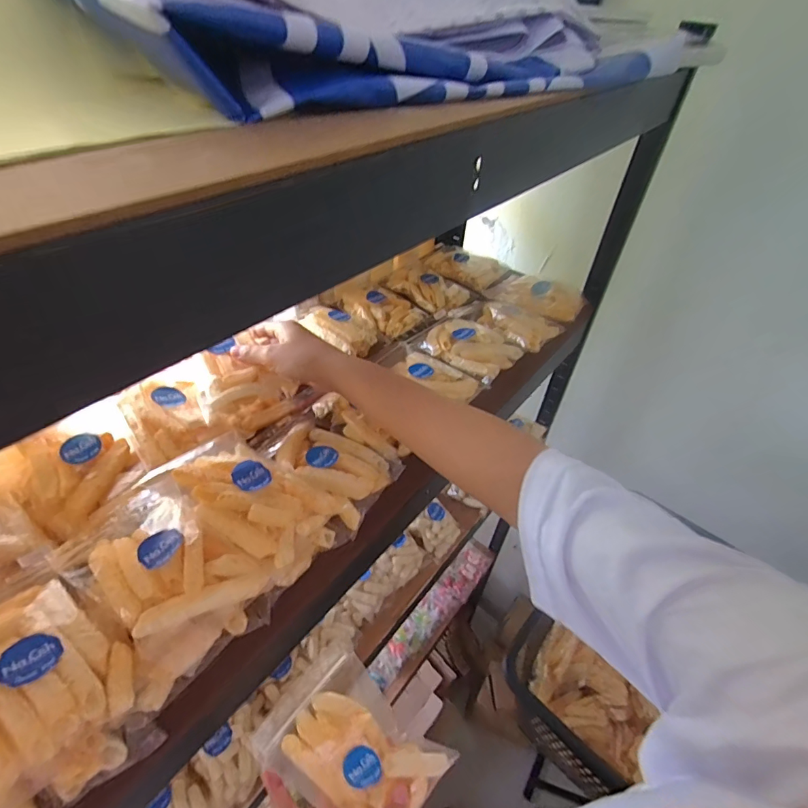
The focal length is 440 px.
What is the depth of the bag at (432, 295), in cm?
67.7
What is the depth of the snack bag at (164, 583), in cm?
31.7
